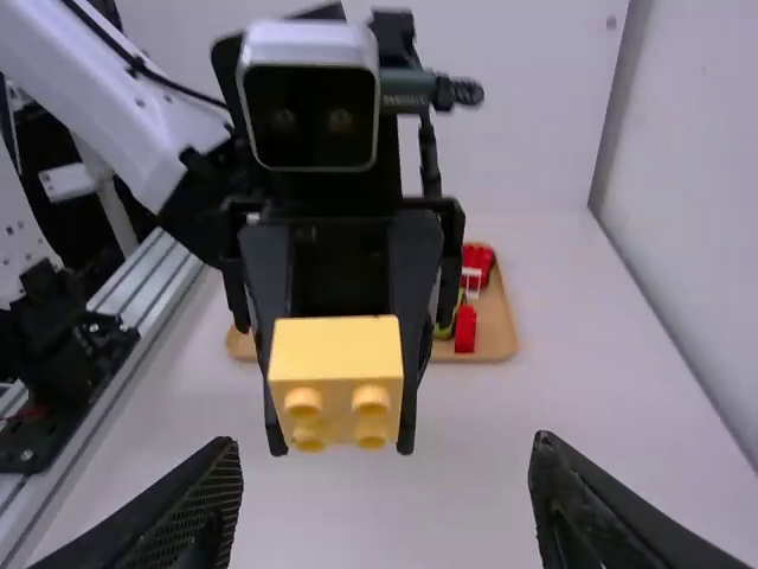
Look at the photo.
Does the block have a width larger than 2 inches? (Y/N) N.
